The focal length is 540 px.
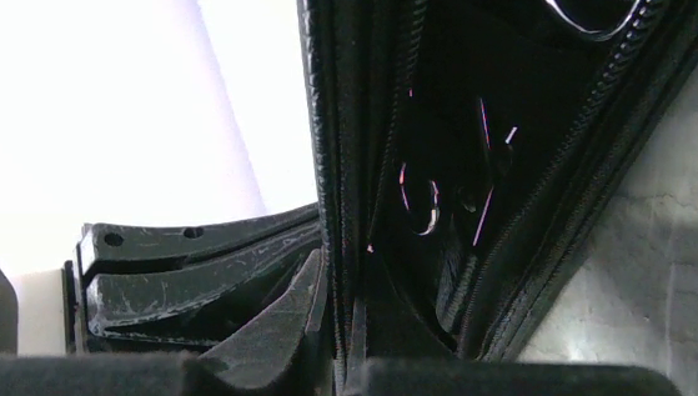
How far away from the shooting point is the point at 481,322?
13.9 cm

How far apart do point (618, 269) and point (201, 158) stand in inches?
28.35

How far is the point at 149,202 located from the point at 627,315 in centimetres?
73.3

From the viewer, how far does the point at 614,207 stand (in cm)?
10.5

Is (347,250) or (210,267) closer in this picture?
(347,250)

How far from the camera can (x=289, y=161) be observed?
0.459 meters

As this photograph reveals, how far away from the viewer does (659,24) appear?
3.04 inches

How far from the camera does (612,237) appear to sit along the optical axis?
0.355 ft

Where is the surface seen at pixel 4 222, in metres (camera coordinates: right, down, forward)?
(-0.446, 0.032, 0.717)

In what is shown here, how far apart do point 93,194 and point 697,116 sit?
2.533 ft

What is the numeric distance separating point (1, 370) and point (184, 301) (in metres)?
0.192

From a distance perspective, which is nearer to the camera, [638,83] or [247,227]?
[638,83]

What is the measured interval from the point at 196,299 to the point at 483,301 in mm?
129

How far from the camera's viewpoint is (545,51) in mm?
93

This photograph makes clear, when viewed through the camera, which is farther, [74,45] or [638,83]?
[74,45]

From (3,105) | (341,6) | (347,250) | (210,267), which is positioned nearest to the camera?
(341,6)

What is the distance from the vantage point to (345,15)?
76 mm

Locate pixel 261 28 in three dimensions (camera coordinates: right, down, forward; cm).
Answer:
(-6.1, -12.0, 38.3)

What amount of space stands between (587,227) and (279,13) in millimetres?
255

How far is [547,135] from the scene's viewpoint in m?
0.099

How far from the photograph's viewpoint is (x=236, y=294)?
0.741 feet

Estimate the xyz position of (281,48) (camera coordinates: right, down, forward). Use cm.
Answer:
(-4.2, -9.5, 34.5)

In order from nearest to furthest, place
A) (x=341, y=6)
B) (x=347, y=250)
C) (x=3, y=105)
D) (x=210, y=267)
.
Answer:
(x=341, y=6), (x=347, y=250), (x=210, y=267), (x=3, y=105)
